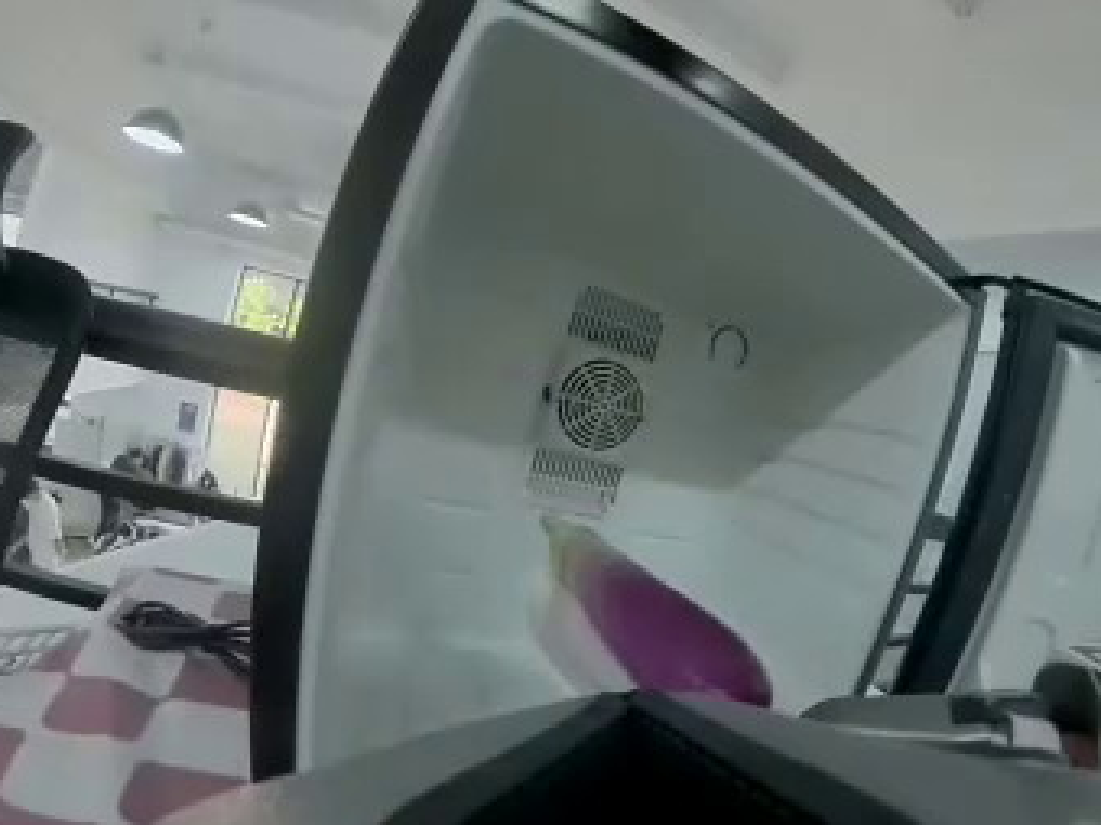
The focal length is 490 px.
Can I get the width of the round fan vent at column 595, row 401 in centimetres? Somewhere near 7.9 centimetres.
